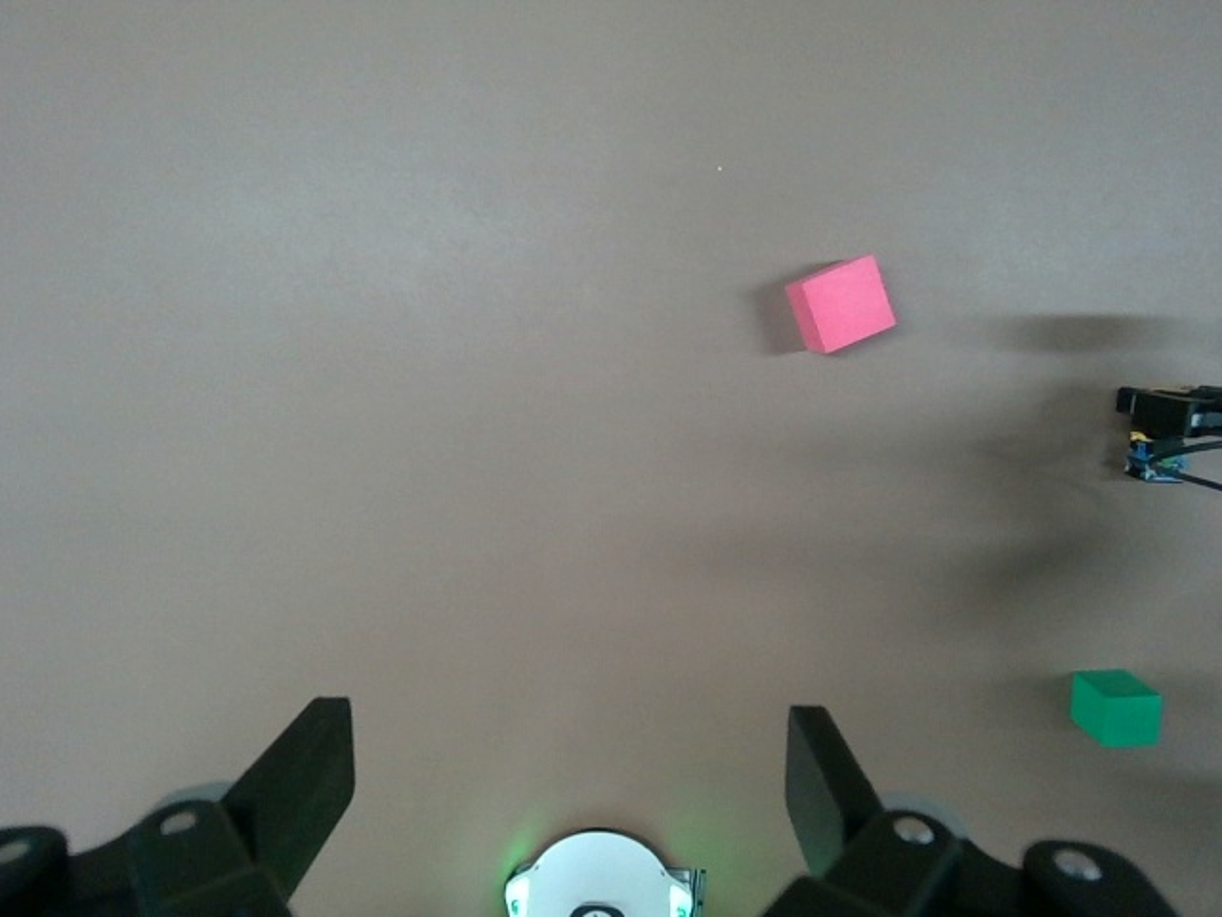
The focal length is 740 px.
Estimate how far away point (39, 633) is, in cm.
70.3
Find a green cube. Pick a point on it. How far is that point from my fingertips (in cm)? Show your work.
Where the fingertips would meet: pixel (570, 746), depth: about 16.4 cm
Green cube: pixel (1117, 707), depth: about 65.4 cm
Ahead = object depth - fingertip depth = 65.4 - 16.4 = 49.0 cm
Right of the fingertips: about 45.7 cm
Down from the fingertips: about 15.3 cm
Distance = sqrt(ahead^2 + right^2 + down^2) = sqrt(49.0^2 + 45.7^2 + 15.3^2) = 68.7 cm
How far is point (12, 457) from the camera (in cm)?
66.9
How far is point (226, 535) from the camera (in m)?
0.68
